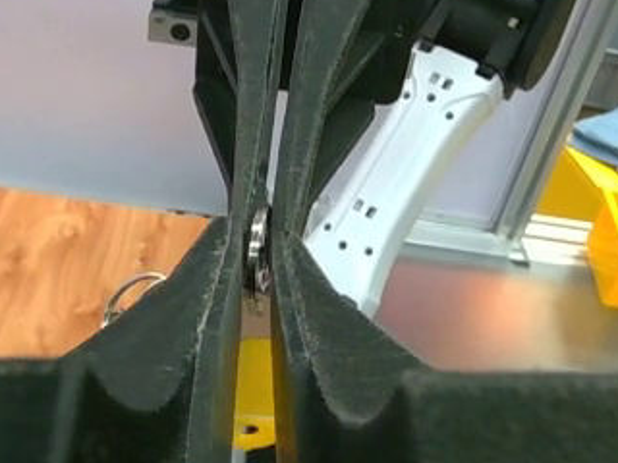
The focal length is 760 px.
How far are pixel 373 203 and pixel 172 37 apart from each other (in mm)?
322

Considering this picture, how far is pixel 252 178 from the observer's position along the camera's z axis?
0.514ft

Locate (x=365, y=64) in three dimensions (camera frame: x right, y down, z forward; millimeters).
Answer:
(15, -44, 198)

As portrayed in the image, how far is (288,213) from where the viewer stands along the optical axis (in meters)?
0.16

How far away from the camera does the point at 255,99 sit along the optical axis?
0.16 m

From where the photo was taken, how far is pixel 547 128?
2.630 ft

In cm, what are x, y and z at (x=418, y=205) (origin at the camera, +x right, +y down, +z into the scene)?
(7.5, -1.9, 53.3)

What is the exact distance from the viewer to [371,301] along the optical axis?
0.53 metres

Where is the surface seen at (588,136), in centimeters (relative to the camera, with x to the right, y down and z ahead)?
(47.8, -16.6, 131.9)

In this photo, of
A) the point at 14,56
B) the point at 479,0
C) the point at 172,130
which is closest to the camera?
the point at 479,0

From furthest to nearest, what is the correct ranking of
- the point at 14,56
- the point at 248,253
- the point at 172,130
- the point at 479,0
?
the point at 172,130 > the point at 14,56 > the point at 479,0 > the point at 248,253

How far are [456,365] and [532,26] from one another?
0.34 meters

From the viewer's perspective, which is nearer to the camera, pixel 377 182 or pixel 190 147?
pixel 377 182

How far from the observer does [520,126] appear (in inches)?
32.02

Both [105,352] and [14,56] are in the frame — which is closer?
[105,352]

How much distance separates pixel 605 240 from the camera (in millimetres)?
839

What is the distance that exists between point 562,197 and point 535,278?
45.2 centimetres

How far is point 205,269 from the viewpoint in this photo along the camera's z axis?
11.7cm

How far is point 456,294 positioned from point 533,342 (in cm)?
8.7

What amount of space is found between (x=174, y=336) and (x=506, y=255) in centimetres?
80.7

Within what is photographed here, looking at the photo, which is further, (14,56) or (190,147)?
(190,147)

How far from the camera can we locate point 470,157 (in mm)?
837

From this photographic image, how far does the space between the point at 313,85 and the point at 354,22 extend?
0.68 inches
